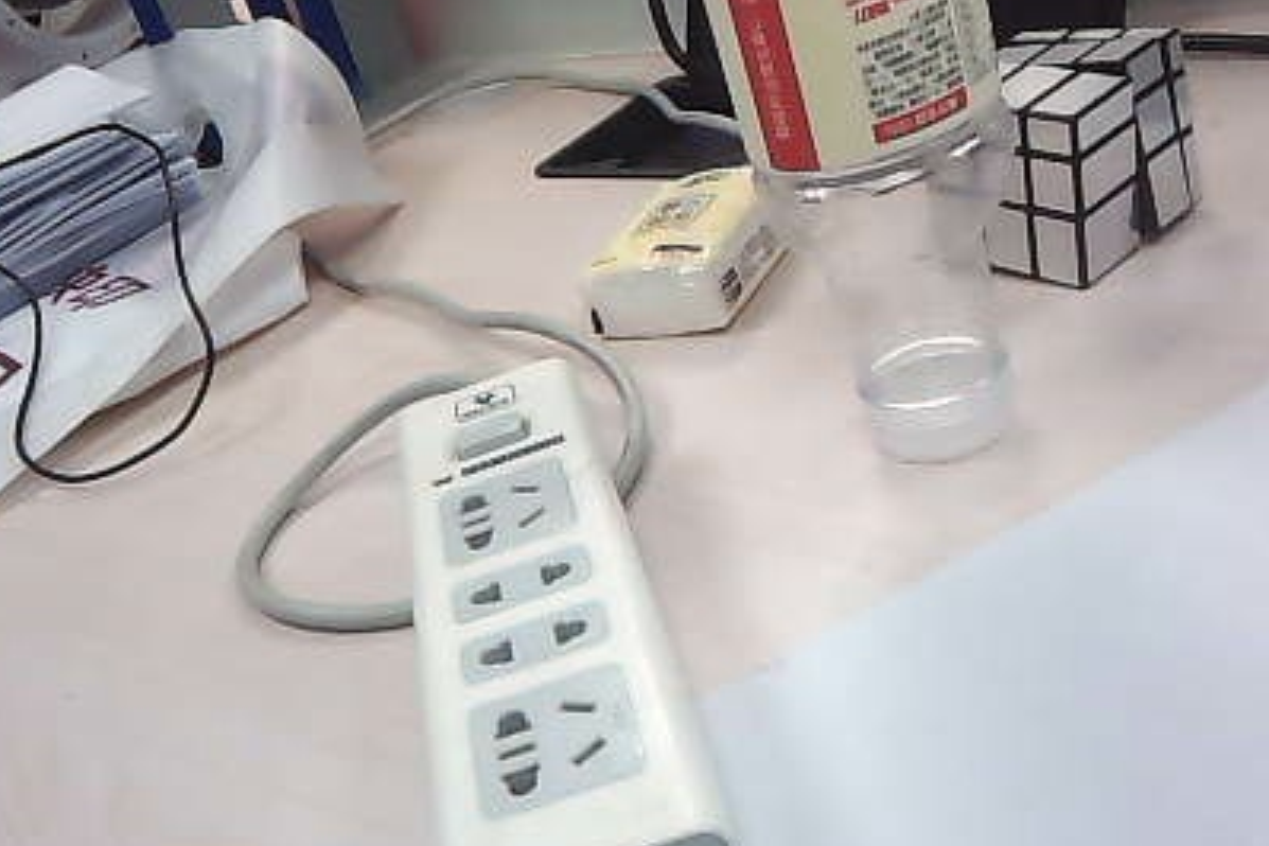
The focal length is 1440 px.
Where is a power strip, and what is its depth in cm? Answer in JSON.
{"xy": [583, 822], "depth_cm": 27.2}
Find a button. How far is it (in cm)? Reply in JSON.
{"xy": [497, 430], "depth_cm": 40.2}
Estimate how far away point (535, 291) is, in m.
0.587
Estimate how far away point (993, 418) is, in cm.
38.9
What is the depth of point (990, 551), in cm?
35.6
